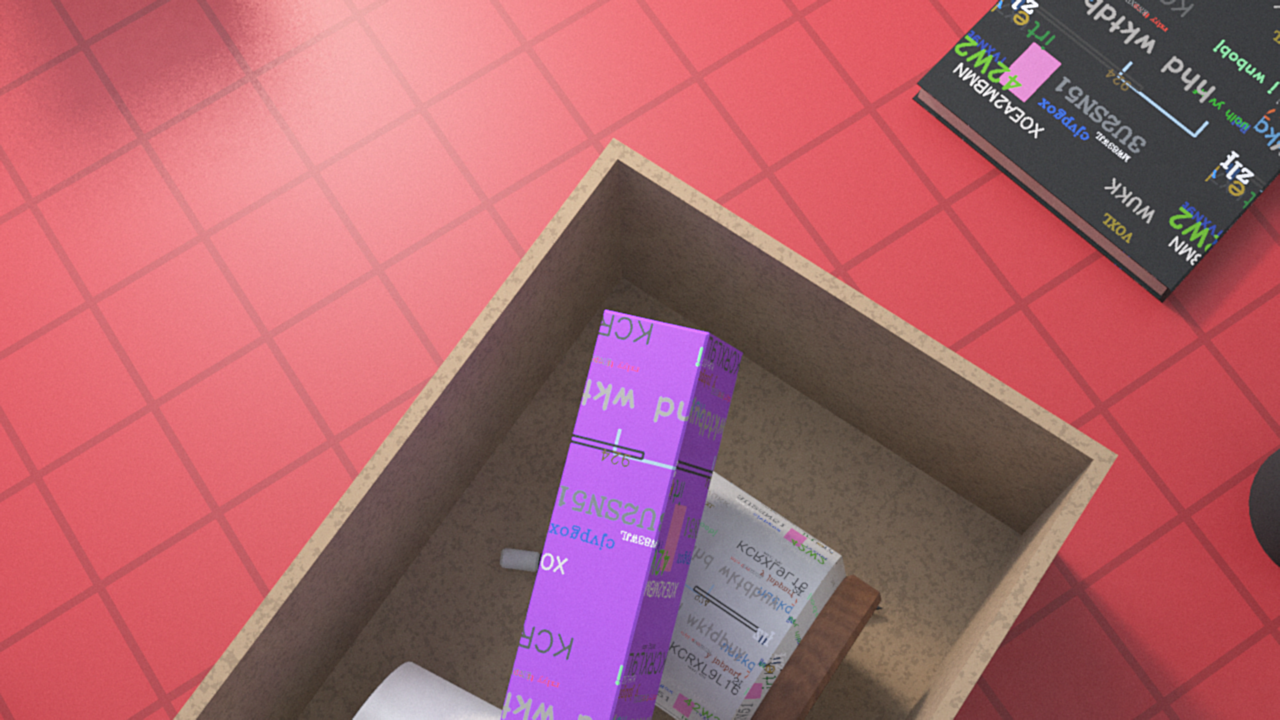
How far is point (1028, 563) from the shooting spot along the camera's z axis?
1.861 feet

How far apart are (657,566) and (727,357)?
0.072 meters

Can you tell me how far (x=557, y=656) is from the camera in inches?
21.33

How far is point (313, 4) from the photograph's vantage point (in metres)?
0.763

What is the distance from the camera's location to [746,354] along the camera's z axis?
2.320 feet

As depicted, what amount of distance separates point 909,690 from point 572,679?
18.1 cm

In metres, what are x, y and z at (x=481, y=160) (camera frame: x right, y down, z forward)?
(-0.066, -0.083, 0.741)

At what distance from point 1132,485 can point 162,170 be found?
415 mm

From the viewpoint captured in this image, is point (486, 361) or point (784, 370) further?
point (784, 370)

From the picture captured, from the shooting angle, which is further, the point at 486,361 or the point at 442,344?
the point at 442,344

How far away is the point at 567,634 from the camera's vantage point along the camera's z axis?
0.542m

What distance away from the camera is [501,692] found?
2.200 feet

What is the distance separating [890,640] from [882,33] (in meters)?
0.260

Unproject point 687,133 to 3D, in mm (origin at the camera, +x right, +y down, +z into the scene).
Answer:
(20, -95, 744)

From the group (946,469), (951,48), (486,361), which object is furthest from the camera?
(951,48)

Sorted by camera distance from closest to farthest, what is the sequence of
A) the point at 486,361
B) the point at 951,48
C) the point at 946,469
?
the point at 486,361
the point at 946,469
the point at 951,48

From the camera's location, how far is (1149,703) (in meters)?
0.671

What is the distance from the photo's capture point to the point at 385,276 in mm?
725

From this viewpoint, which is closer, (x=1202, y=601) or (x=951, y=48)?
(x=1202, y=601)

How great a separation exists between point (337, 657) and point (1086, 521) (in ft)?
0.963

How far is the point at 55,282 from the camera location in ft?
2.378

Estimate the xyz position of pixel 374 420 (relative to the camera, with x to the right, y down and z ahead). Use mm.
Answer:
(-106, 24, 707)

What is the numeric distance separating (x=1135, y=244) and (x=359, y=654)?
0.346 metres
